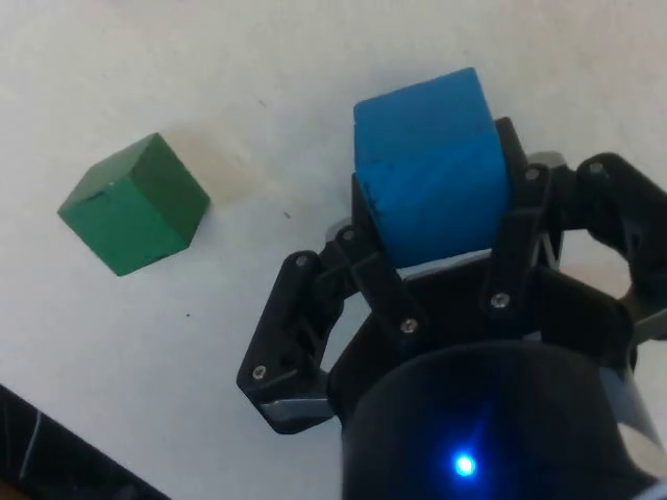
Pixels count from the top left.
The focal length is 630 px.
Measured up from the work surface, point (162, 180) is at 28mm.
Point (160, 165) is 20mm above the work surface.
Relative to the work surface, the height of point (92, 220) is 49mm.
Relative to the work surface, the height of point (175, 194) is 26mm.
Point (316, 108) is 0mm above the work surface.
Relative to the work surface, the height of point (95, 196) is 49mm.
